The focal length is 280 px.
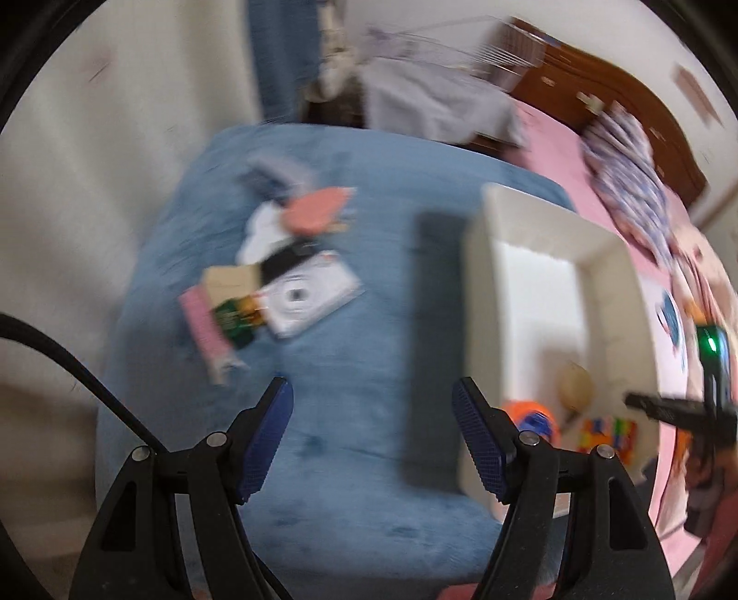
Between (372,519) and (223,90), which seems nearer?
(372,519)

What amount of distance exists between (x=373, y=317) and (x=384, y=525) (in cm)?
20.3

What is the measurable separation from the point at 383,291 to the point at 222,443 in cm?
23.8

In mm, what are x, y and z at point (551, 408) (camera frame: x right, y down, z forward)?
(203, 111, 256)

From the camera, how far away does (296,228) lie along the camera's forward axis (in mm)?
266

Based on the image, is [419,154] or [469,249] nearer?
[469,249]

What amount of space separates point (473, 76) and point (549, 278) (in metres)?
0.896

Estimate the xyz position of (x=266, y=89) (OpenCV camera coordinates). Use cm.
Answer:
(-23.0, -48.8, 46.1)

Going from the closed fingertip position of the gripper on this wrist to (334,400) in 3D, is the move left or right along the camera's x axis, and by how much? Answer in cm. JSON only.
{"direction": "left", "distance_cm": 3.2}

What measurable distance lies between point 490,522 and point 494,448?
234mm

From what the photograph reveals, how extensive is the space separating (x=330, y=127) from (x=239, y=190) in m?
0.195

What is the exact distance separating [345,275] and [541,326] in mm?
237

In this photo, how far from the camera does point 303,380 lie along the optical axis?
24.7 centimetres

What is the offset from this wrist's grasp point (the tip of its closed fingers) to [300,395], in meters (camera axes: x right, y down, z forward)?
(-0.062, 0.044, 0.111)

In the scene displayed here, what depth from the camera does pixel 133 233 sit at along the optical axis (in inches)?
11.44

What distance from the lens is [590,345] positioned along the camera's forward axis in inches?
11.53

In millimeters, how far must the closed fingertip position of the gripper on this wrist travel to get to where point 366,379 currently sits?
128

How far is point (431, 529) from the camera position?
0.657 feet

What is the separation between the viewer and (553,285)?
321 millimetres

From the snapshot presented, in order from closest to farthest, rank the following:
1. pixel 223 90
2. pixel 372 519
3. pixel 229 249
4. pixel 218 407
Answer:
pixel 372 519 → pixel 218 407 → pixel 229 249 → pixel 223 90

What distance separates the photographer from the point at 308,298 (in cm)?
25.7

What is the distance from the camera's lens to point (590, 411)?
257 millimetres

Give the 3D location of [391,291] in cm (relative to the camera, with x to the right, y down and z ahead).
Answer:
(2.3, -1.7, 29.3)

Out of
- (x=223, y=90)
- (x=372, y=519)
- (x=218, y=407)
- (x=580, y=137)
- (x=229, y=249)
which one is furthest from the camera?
(x=580, y=137)

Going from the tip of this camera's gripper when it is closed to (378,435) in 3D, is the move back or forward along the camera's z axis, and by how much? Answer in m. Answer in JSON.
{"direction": "forward", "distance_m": 0.104}

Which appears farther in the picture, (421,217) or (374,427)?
(421,217)

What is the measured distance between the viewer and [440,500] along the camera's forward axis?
0.213 m
